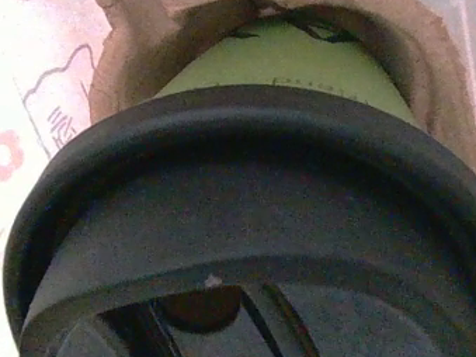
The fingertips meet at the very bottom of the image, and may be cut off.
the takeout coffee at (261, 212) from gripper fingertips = 0.031 meters
